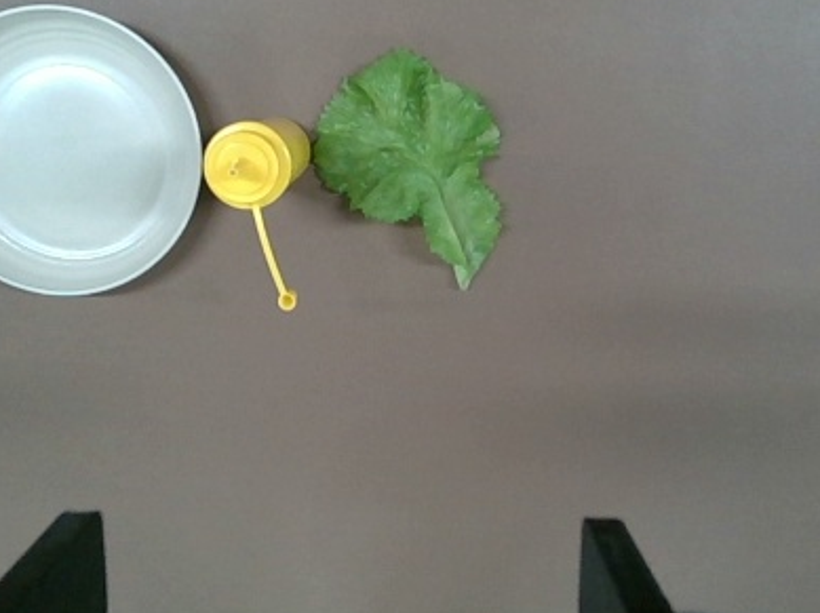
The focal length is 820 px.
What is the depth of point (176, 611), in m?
0.648
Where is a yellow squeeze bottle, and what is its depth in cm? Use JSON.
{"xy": [256, 161], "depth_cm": 42.9}
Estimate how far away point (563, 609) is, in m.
0.652
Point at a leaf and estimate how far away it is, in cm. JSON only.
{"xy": [405, 142], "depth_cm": 57.0}
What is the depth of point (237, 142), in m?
0.430
